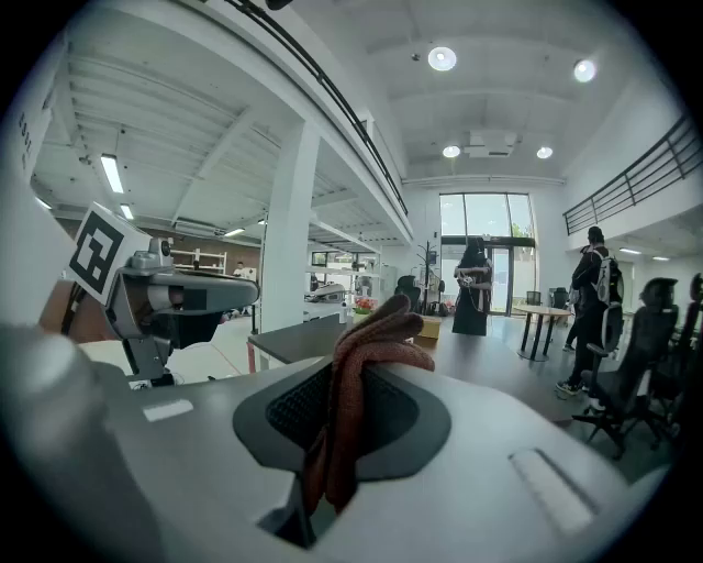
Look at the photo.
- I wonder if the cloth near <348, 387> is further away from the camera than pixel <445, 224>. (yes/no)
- no
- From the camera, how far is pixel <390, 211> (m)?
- 3.302 m.
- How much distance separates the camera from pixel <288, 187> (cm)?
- It's 108.0 cm away.
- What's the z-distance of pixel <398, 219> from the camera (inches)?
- Somewhere near 156.3 in.
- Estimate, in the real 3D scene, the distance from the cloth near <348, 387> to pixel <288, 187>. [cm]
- Close to 129.3 cm.
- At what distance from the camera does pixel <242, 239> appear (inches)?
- It's roughly 189.9 in from the lens.
